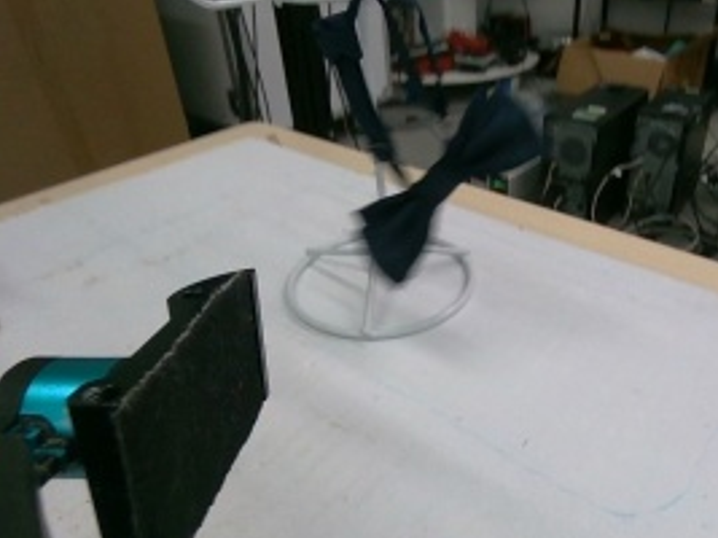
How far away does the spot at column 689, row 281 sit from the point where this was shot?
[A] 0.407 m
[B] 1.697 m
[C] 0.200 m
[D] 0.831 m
A
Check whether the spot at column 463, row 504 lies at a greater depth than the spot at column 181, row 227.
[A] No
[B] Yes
A
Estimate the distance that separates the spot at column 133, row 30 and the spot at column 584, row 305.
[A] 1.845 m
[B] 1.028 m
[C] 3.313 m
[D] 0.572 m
A
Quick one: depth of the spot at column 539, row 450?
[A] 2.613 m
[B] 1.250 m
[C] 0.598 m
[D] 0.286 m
D
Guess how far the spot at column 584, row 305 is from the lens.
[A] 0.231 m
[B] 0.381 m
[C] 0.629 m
B
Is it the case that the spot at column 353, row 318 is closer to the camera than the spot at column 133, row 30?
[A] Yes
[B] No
A
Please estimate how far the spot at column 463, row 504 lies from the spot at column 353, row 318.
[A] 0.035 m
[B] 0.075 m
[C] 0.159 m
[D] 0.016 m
C
